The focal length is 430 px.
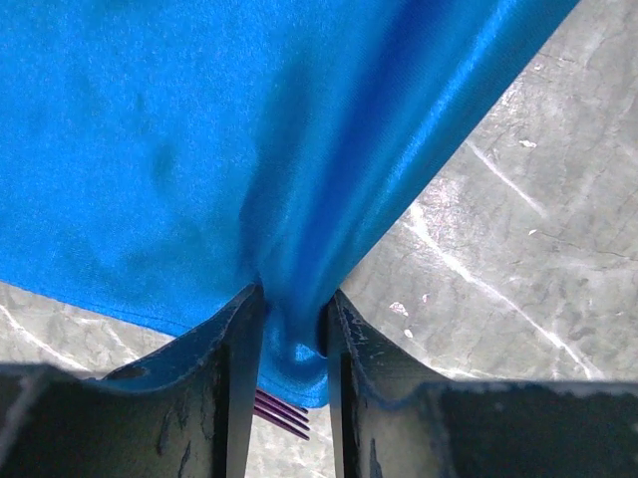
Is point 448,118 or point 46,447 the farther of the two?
point 448,118

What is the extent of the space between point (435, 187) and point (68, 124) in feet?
0.357

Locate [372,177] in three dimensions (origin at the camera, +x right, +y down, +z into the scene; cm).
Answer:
(1.5, -1.7, 12.1)

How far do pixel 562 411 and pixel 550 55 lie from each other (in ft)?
0.343

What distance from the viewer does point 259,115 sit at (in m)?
0.118

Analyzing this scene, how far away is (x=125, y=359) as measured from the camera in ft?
0.569

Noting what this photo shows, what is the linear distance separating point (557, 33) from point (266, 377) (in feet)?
0.474

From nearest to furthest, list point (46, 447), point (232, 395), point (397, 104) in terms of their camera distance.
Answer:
1. point (46, 447)
2. point (232, 395)
3. point (397, 104)

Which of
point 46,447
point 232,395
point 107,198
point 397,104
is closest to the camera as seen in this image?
point 46,447

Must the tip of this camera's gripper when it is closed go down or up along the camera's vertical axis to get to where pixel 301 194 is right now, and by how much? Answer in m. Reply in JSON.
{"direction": "up", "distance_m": 0.032}

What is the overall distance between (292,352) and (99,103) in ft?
0.338

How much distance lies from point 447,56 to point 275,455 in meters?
0.186

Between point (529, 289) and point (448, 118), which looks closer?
point (448, 118)

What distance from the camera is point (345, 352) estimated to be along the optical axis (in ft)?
0.287

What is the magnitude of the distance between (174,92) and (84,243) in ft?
0.207

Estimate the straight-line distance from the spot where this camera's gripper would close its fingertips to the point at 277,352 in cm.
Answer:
2.6

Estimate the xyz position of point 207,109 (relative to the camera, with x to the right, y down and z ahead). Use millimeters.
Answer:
(-31, -36, 118)

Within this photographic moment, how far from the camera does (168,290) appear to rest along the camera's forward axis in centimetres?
15.0

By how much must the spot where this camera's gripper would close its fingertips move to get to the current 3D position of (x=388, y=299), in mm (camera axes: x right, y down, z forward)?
(34, 3, 3)

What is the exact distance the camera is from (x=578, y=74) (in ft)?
0.364

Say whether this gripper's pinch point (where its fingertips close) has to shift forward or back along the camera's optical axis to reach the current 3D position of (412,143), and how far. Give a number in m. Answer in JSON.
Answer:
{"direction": "back", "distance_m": 0.033}

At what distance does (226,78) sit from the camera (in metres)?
0.113

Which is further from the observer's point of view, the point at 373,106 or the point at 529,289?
the point at 529,289

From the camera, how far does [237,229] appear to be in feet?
0.451

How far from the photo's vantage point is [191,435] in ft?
0.198

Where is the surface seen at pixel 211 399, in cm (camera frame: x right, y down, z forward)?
(-1.8, 2.7, 7.1)

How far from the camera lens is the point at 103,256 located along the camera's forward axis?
0.473 feet
